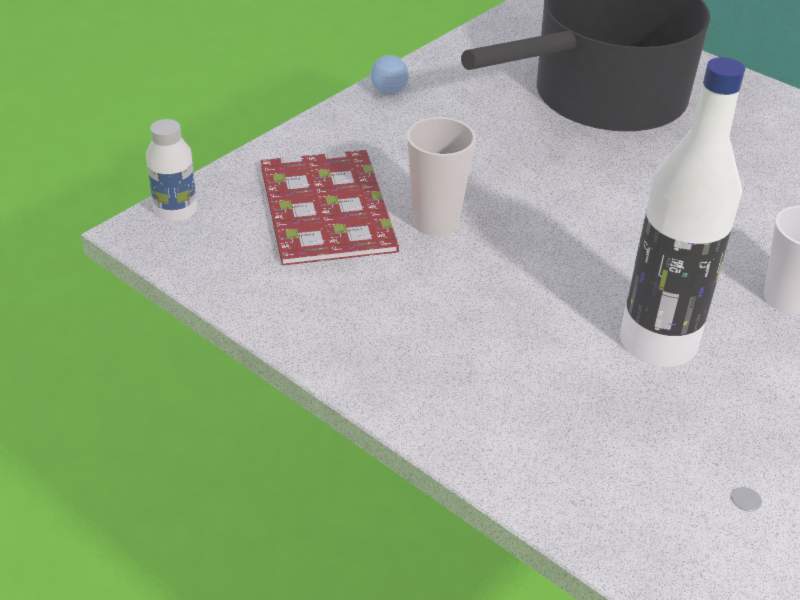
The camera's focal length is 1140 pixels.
Q1. How much farther into the scene does the ball seen at (389, 74) lie than the bottle seen at (170, 172), in m? Leave out the unit.
A1. 0.2

Q2. What's the straight distance from the bottle seen at (170, 172) over to the spot at pixel (363, 224), in m? Leave out the unit.
A2. 0.2

Q3. How far off is the spot at pixel (104, 71) from whoever took this picture, in m? Leave out the unit.
A3. 2.7

Q4. Distance of the cup seen at (439, 172) from the lens, in m? Leave out the unit.
A4. 1.2

Q5. what is distance of the spot at pixel (778, 405) to the camera
(in m) Leave out the unit.
A5. 1.1

Q6. Quick sanity check: the spot at pixel (316, 486) more than 1 m out from the camera?
A6. Yes.

Q7. Which one is closer to the lens, the spot at pixel (702, 140) or the spot at pixel (621, 50), in this image?
A7. spot at pixel (702, 140)

